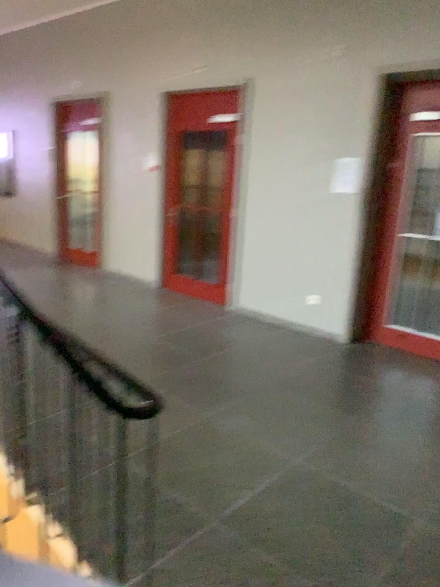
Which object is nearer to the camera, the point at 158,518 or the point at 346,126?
the point at 158,518

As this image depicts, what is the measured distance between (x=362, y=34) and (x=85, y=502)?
4.22m

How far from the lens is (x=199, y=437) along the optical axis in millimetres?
2795

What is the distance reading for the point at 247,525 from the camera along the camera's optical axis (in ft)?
7.01

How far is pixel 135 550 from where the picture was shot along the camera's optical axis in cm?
194

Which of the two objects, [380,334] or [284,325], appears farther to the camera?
[284,325]

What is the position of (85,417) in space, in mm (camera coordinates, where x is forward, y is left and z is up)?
(2824, 782, -758)

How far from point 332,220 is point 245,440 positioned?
2.58 m

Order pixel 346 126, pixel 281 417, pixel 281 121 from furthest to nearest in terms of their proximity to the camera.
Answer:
1. pixel 281 121
2. pixel 346 126
3. pixel 281 417

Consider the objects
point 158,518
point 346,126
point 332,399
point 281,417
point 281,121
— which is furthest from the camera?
point 281,121

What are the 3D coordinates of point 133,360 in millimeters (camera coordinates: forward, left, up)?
(3814, 677, -573)

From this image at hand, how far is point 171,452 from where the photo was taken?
104 inches

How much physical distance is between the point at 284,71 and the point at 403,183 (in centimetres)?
163

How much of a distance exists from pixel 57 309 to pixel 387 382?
3133 mm

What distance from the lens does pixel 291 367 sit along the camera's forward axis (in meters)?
3.90

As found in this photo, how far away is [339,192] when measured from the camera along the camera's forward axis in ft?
15.0

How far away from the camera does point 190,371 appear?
12.1 feet

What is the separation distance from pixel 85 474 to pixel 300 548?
1029mm

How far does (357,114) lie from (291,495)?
3379mm

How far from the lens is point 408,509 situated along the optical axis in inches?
90.9

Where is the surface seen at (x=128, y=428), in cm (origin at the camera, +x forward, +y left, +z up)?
(284, 53, -83)

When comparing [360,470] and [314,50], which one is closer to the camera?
[360,470]

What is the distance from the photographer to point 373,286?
4.58 m
